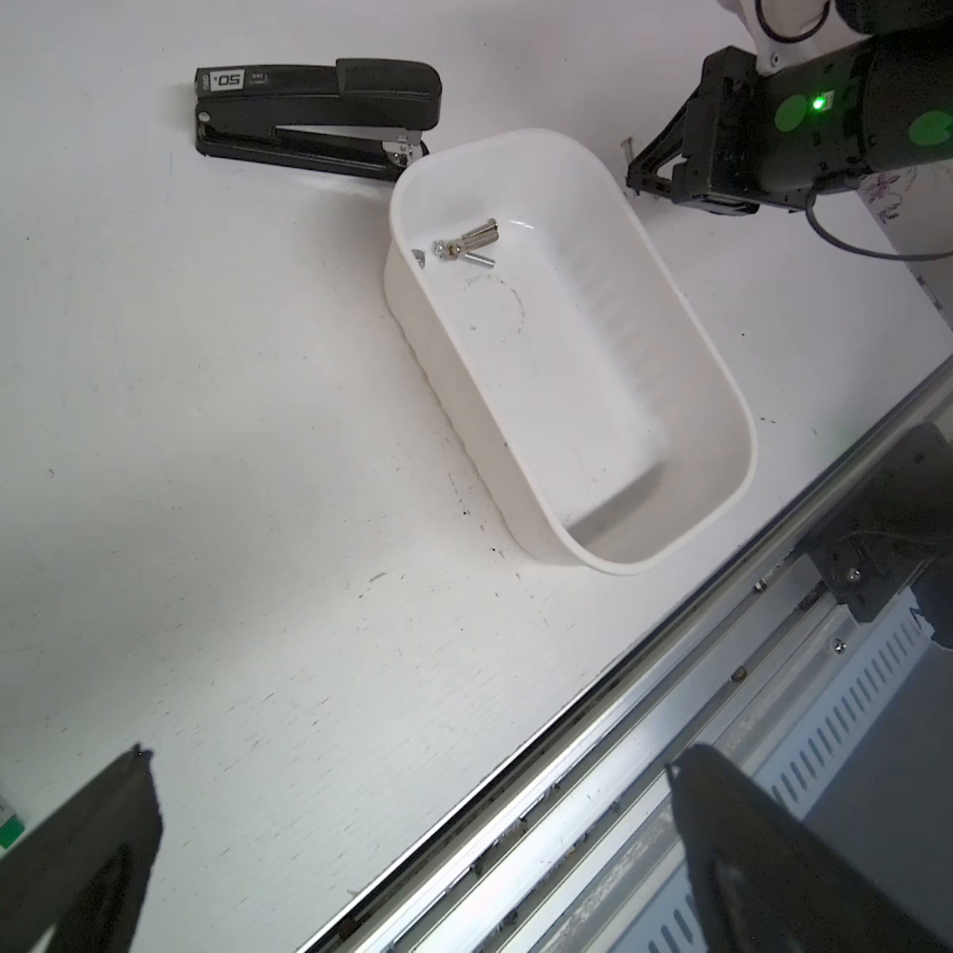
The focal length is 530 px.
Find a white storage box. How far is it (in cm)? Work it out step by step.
Pixel: (592, 402)
Edges: (446, 411), (676, 286)
Apparent size = √((676 - 446)² + (411 - 286)²) = 262 px
Physical size ≈ 16.8 cm
Depth = focal length · physical size / apparent size = 530 · 16.8 / 262 = 34.0 cm
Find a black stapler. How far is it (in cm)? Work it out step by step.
Pixel: (258, 104)
Edges: (196, 104), (435, 123)
Apparent size = √((435 - 196)² + (123 - 104)²) = 240 px
Physical size ≈ 14.3 cm
Depth = focal length · physical size / apparent size = 530 · 14.3 / 240 = 31.6 cm
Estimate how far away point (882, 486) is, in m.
0.412
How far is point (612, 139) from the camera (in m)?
0.442
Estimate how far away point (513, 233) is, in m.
0.386
